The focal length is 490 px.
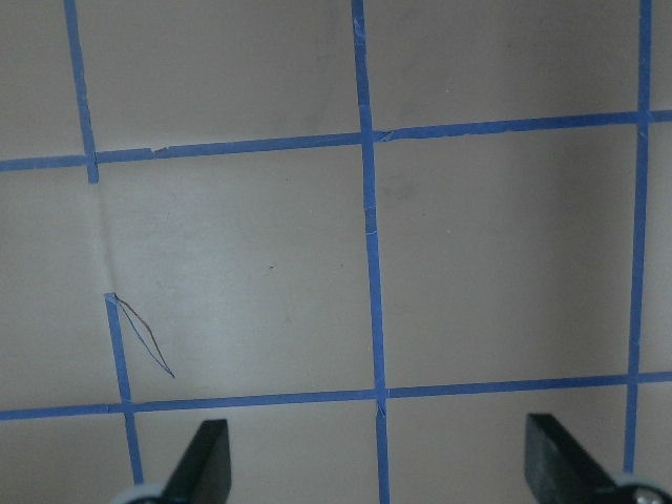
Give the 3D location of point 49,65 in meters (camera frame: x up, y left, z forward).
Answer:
(0.159, 0.253, 0.418)

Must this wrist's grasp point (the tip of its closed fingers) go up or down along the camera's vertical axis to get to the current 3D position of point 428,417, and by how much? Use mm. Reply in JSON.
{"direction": "down", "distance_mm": 104}

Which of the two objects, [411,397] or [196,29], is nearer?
[196,29]

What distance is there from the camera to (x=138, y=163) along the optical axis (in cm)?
43.1

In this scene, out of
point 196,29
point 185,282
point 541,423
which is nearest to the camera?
point 541,423

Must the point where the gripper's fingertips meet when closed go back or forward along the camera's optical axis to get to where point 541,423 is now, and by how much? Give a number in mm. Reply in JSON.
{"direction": "back", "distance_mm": 23}

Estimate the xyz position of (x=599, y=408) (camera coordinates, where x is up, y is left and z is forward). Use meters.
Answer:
(-0.155, -0.248, 0.467)

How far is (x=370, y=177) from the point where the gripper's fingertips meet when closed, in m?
0.299

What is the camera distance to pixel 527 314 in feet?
1.481

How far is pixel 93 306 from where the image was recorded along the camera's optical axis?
45.5 cm

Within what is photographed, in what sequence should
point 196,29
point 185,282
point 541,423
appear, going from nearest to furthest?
point 541,423, point 196,29, point 185,282

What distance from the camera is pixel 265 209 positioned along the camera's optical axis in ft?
1.435

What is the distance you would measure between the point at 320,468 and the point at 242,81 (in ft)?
1.228

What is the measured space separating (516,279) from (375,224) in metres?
0.139

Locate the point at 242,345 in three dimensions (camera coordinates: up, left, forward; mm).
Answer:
(-92, 95, 460)

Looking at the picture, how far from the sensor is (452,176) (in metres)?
0.430

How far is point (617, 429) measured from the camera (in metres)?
0.470

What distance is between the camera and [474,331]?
45.5cm

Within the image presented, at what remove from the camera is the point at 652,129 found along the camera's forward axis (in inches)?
16.55

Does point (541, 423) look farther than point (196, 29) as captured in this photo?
No

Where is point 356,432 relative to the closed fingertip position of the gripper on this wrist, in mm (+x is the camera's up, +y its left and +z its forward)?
(-119, -3, 315)

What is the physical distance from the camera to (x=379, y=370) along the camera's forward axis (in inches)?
18.22

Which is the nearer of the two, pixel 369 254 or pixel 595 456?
pixel 369 254

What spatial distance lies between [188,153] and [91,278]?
14.9 centimetres

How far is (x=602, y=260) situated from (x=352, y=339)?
9.44 inches

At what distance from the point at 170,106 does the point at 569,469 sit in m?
0.408

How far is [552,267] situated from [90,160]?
0.427 m
